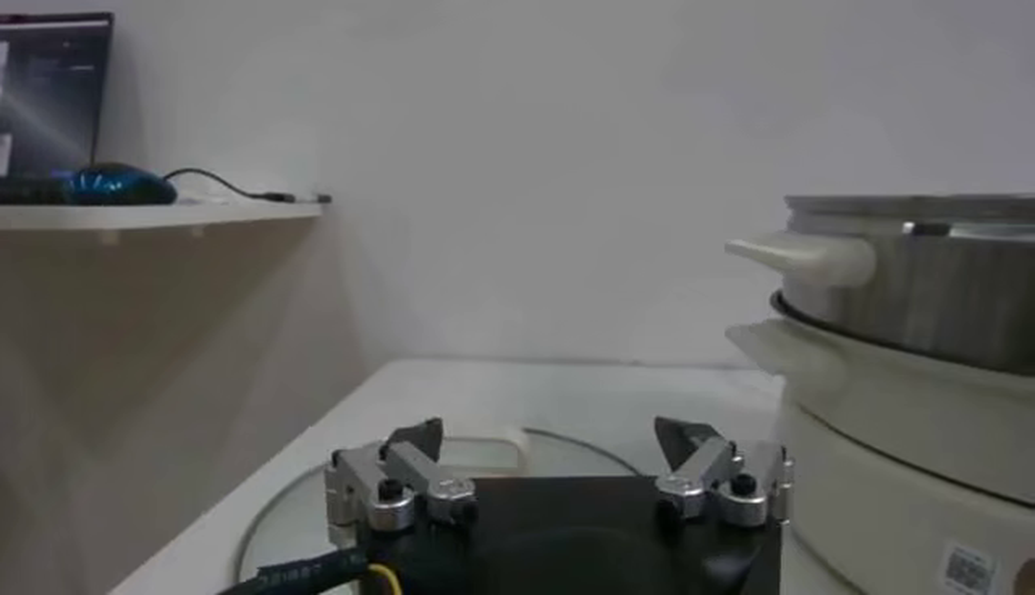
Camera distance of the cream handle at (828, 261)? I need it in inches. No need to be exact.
10 in.

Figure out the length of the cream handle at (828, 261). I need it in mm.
85 mm.

